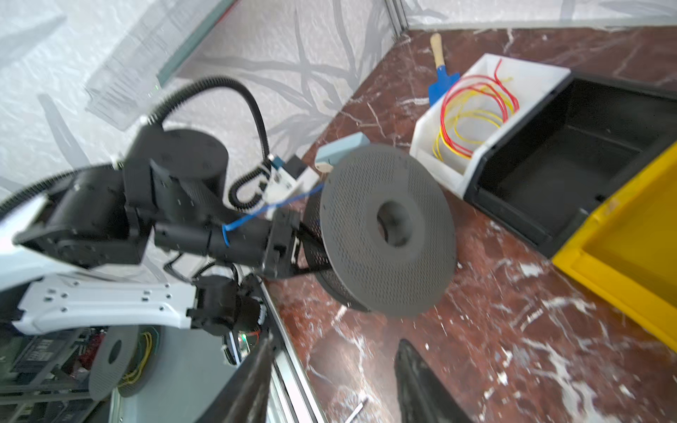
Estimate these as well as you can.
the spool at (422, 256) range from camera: 29.2 cm
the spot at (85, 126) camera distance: 47.5 cm
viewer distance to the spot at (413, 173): 31.5 cm
